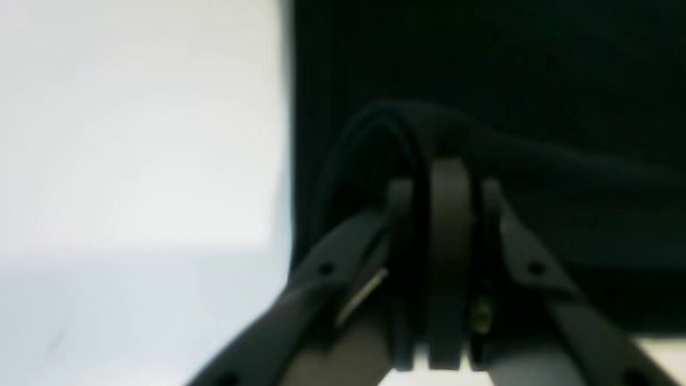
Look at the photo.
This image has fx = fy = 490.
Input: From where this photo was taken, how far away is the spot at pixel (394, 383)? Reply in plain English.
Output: Looks like 18.8 cm.
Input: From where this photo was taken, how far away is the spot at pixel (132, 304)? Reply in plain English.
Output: Looks like 18.0 cm.
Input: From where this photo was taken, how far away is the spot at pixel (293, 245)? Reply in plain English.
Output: Looks like 19.7 cm.
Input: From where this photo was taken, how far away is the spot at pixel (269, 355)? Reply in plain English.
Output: Looks like 6.9 cm.
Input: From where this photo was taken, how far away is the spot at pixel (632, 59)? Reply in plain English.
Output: Looks like 25.0 cm.
